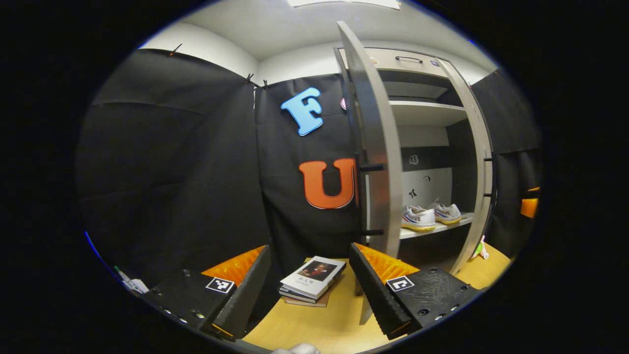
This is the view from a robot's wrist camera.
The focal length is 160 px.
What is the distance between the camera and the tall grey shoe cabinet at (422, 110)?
14.8 inches.

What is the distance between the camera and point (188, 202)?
21.2 inches.

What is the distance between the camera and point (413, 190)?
23.6 inches.

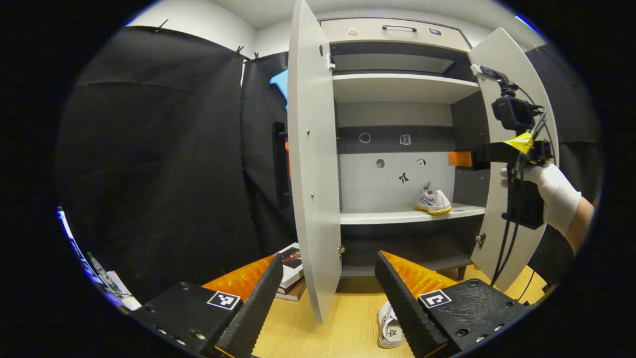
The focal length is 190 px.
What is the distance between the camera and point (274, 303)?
18.9 inches.

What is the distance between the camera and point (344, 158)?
26.4 inches.

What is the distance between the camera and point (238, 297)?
2.8 inches.

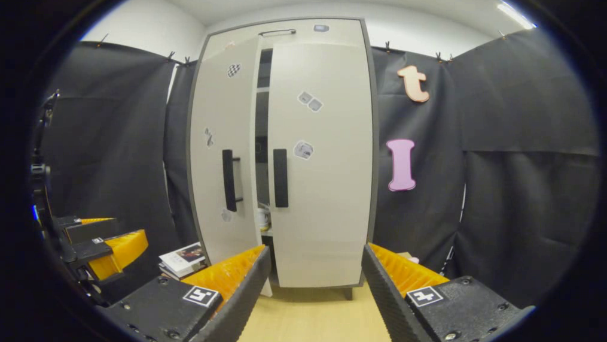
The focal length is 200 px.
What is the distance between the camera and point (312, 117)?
16.0 inches.

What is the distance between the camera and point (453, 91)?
31.7 inches.

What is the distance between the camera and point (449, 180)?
35.0 inches.

